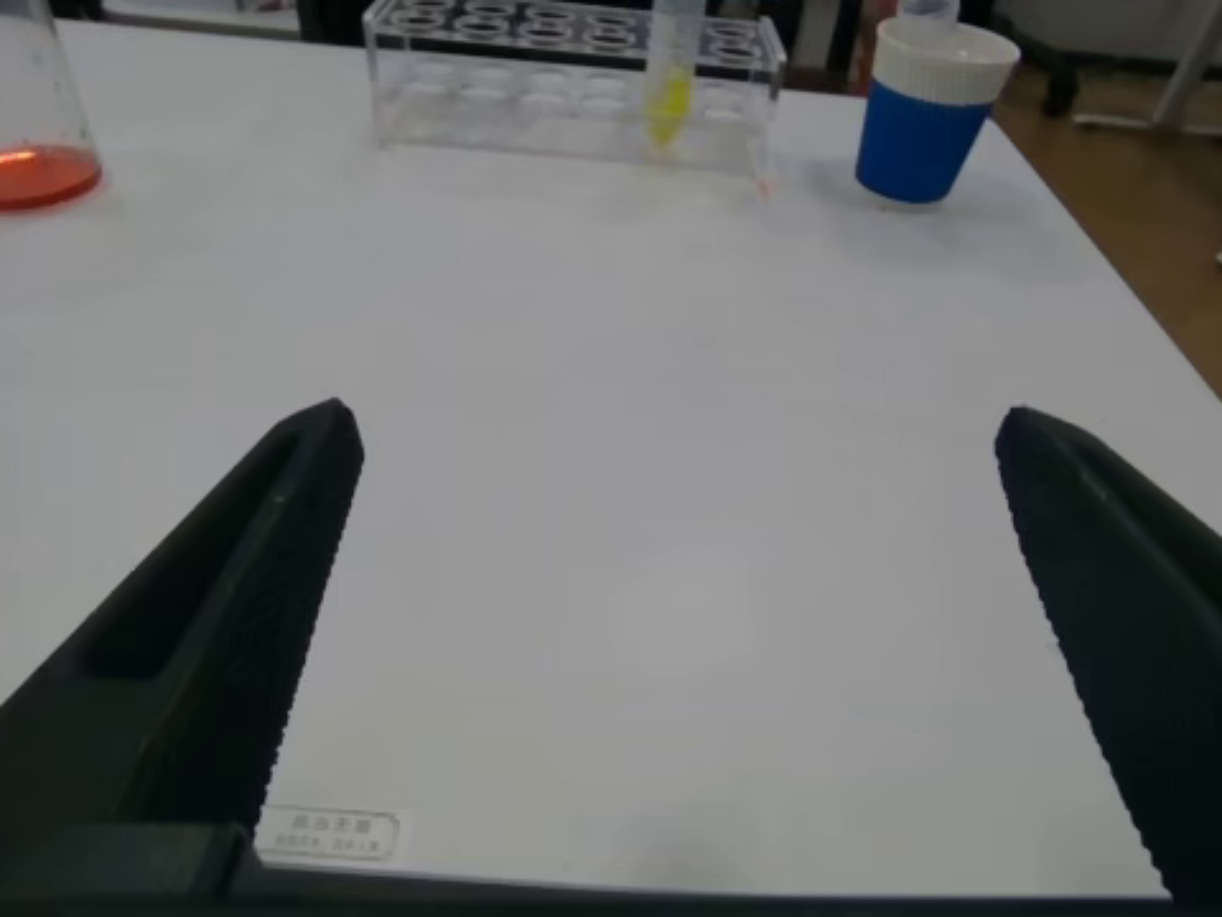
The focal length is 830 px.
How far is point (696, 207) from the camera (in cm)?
47.5
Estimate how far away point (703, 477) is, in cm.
31.5
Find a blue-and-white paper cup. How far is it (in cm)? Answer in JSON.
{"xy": [943, 67], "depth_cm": 43.1}
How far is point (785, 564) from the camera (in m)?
0.29
